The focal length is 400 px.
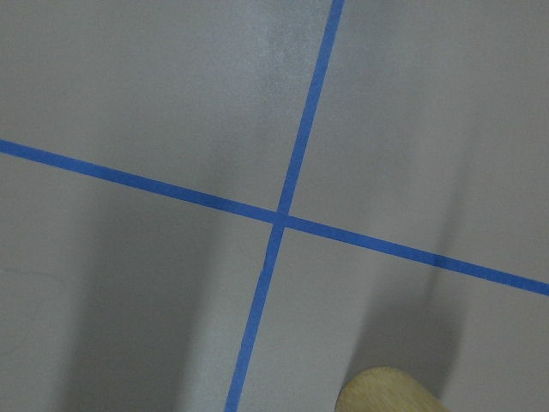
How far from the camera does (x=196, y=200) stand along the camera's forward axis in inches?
12.75

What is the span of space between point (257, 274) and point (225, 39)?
19.7 cm

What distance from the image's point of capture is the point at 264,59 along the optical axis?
1.091 ft

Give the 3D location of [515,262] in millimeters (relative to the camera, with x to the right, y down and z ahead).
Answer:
(206, 49, 339)

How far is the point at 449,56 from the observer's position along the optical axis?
0.343 meters

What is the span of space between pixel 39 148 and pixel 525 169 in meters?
0.406

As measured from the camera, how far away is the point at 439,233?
336 millimetres

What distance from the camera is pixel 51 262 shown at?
314mm

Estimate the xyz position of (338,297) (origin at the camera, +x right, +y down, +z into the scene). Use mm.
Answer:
(52, 77, 328)

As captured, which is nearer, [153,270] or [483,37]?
[153,270]

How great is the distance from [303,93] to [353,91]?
0.043 meters

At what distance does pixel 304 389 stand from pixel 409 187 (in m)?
0.188

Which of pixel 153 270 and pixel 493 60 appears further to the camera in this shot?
pixel 493 60

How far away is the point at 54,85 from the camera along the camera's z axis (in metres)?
0.320

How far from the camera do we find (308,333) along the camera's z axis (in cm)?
32.5

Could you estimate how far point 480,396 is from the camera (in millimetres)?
332

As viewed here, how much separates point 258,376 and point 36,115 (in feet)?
0.906

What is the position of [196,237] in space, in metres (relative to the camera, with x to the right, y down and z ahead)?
(-0.065, 0.027, 0.323)

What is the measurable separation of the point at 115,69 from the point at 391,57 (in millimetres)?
231

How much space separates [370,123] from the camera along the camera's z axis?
0.336 meters
